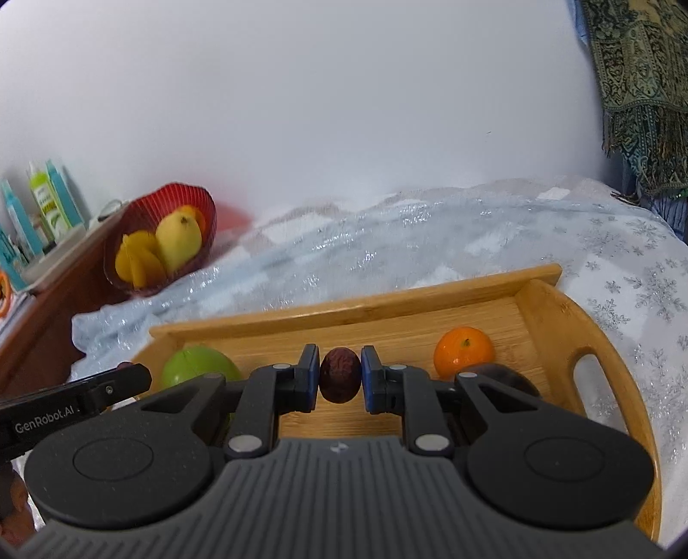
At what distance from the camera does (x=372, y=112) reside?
470 millimetres

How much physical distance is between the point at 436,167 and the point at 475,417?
0.513 m

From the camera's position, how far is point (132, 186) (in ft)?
1.870

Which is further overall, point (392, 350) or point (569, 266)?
point (569, 266)

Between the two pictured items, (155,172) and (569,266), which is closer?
(569,266)

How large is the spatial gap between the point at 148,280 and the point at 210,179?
243mm

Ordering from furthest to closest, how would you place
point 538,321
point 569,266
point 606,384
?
point 569,266, point 538,321, point 606,384

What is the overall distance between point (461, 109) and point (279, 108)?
0.299 meters

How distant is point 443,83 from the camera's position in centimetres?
42.6

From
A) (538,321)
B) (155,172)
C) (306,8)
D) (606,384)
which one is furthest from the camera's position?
(155,172)

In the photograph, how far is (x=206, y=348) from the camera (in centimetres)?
19.7

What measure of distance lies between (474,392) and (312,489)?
0.052m

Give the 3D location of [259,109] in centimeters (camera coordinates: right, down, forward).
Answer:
(-13.7, -27.9, 47.6)

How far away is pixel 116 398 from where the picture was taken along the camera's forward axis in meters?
0.142

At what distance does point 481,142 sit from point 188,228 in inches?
19.10

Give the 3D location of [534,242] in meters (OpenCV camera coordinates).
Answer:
(0.204, -0.034, 0.292)

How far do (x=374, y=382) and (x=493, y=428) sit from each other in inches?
1.86

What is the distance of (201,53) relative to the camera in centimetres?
41.3

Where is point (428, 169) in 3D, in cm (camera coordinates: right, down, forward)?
(15.1, -18.1, 51.7)

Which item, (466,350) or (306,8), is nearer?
(466,350)

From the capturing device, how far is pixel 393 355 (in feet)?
0.710

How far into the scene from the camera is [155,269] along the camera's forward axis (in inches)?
16.05

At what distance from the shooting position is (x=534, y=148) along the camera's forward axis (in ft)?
1.523
